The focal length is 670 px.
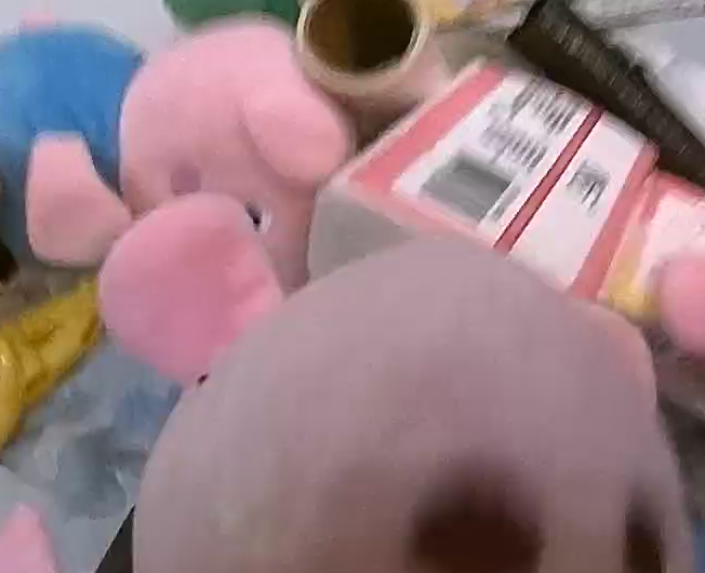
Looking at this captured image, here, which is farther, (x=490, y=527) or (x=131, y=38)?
(x=131, y=38)

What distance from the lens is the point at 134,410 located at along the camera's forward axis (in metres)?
0.248

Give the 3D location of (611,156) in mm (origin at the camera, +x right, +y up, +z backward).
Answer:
(97, 50, -234)

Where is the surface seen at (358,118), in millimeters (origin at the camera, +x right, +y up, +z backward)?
(2, 61, -236)

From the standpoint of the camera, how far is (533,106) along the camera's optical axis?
245 millimetres

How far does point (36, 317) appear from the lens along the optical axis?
0.261 metres

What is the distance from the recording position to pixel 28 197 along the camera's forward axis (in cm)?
22.0

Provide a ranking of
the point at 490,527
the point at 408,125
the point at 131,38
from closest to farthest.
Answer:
the point at 490,527
the point at 408,125
the point at 131,38

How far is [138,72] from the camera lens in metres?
0.243

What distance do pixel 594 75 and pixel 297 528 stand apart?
24.8 centimetres

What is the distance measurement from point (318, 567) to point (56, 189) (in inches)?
7.70

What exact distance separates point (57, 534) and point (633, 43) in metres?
0.345

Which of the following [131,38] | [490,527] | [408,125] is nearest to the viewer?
[490,527]

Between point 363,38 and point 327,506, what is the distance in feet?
0.695

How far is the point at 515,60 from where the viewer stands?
10.53 inches

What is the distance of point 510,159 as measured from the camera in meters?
0.220

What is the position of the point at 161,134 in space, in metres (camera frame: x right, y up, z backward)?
(-0.068, 0.055, -0.229)

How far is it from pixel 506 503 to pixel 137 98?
21.6 cm

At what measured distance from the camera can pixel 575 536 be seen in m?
0.061

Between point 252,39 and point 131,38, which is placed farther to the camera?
point 131,38

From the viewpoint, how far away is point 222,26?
243mm

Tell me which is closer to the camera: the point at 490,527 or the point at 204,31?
the point at 490,527

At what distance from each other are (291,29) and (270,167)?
0.238 ft
